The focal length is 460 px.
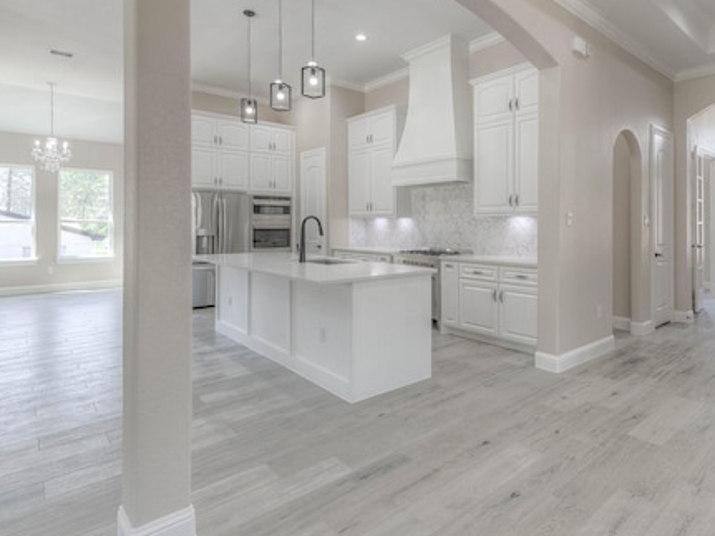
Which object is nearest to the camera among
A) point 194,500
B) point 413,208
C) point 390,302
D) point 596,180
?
point 194,500

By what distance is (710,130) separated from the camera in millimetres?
6792

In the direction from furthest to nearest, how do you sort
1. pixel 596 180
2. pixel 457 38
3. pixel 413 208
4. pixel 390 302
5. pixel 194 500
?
1. pixel 413 208
2. pixel 457 38
3. pixel 596 180
4. pixel 390 302
5. pixel 194 500

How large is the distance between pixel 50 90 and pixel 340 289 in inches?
255

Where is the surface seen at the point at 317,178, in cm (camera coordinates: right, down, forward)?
(-58, -140, 708)

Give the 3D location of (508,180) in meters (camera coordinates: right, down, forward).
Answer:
(1.59, -0.93, 4.58)

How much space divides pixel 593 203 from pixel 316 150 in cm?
435

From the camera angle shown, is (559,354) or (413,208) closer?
(559,354)

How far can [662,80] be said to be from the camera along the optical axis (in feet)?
16.1

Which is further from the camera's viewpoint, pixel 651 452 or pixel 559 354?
pixel 559 354

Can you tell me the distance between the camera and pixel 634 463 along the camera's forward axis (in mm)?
2299

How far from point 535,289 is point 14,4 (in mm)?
5543

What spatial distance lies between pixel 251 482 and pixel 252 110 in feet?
11.6

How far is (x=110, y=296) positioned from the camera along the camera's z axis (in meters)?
8.62

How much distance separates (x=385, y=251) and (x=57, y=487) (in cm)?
409

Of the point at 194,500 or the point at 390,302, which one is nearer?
the point at 194,500

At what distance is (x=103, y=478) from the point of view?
2475 millimetres

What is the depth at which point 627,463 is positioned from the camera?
90.6 inches

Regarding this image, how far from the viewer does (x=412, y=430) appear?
2781 millimetres

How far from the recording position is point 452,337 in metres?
4.91

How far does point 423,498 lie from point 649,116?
15.7 feet

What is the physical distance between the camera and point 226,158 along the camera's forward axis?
22.9ft

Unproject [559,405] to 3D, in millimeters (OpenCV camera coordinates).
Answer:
(1390, 931, 3047)
